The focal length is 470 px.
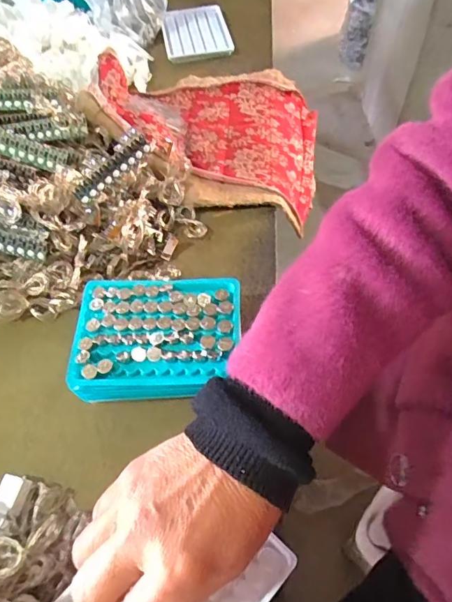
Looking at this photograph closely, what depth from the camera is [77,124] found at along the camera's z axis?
491 millimetres

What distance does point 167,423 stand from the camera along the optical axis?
37.8cm

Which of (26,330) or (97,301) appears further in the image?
(26,330)

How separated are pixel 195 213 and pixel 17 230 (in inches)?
6.88

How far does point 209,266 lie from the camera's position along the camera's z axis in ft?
1.535

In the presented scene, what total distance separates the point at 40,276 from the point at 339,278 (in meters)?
0.295

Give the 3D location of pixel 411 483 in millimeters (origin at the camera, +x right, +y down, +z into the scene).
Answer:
(167, 165, 425)

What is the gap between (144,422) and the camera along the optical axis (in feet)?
1.251

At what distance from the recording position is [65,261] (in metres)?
0.450

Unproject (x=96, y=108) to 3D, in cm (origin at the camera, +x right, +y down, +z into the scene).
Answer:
(-14.2, -21.1, 50.6)

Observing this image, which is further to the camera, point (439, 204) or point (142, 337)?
point (142, 337)

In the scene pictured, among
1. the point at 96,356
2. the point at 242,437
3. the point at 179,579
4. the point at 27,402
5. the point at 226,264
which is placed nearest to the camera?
the point at 179,579

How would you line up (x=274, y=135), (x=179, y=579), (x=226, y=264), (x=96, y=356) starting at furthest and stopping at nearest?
(x=274, y=135)
(x=226, y=264)
(x=96, y=356)
(x=179, y=579)

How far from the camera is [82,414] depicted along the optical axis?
394 millimetres

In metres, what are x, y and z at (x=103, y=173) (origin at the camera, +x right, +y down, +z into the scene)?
(-0.114, -0.119, 0.432)

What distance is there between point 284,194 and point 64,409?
0.311 metres

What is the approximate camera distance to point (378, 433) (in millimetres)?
495

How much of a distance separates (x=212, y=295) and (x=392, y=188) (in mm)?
167

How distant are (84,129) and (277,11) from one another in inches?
78.06

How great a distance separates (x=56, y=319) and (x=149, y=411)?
0.132 m

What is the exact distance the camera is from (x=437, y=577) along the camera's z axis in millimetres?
395

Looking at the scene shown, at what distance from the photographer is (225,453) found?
0.249m

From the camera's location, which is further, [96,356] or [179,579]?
[96,356]
